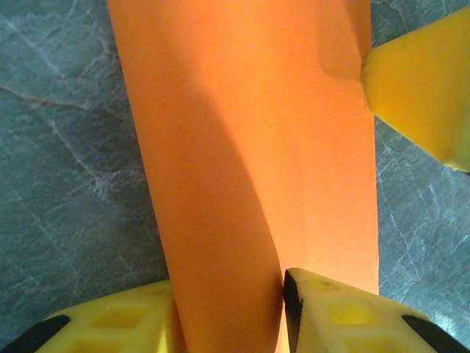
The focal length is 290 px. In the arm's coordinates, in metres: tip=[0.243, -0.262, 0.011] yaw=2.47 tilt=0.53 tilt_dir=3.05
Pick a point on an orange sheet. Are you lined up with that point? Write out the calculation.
Orange sheet: at (253, 120)
Spot straight below the gripper: (235, 284)
Offset right in the picture ≈ 0.007 m
Offset up in the picture ≈ 0.051 m
Picture right, in the arm's axes = (cos(yaw), sin(yaw)) = (cos(2.47), sin(2.47)) = (-0.783, 0.622)
Picture up, in the arm's axes = (-sin(yaw), cos(yaw)) = (-0.622, -0.783)
Move = offset right × picture right + offset up × picture up = 0.007 × (-0.783, 0.622) + 0.051 × (-0.622, -0.783) = (-0.037, -0.036) m
New position = tip + move = (0.243, -0.262) + (-0.037, -0.036) = (0.206, -0.298) m
Length of the move = √((-0.037)² + (-0.036)²) = 0.052 m
Lined up (within 0.02 m)? 0.052 ≥ 0.02, so no
